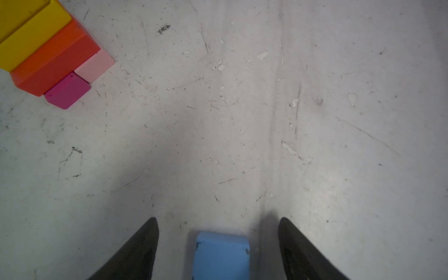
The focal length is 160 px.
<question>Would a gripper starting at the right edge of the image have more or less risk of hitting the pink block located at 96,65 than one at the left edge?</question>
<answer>less</answer>
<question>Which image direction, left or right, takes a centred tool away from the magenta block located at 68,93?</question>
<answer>right</answer>
